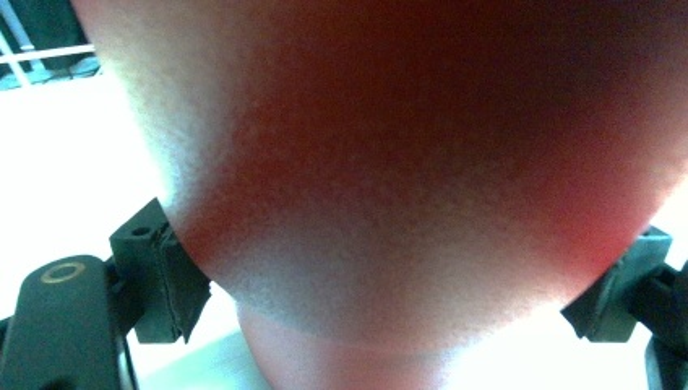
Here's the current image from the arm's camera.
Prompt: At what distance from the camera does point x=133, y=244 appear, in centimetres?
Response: That's 6.8 cm.

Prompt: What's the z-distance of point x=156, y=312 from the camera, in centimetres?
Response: Roughly 7.4 cm from the viewpoint.

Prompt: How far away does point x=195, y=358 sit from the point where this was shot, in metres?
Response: Close to 0.128 m.

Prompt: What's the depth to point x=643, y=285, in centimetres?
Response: 7.0 cm, roughly.

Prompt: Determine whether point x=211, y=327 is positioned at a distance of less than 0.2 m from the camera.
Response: Yes.

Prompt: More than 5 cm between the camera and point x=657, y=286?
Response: Yes.

